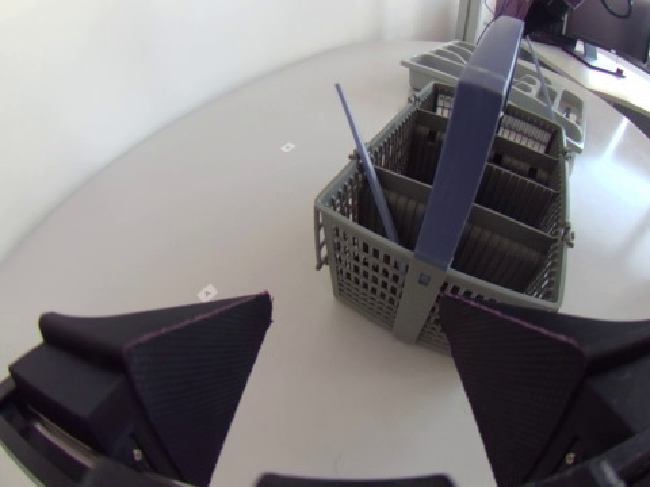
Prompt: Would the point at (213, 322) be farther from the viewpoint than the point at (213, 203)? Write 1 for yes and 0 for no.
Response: 0

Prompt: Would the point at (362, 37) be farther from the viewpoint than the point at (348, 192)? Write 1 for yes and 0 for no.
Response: 1

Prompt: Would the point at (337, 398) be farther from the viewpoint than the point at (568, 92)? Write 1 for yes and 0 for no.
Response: 0

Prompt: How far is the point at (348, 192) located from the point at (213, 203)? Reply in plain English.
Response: The straight-line distance between the point at (348, 192) and the point at (213, 203) is 21.9 cm.

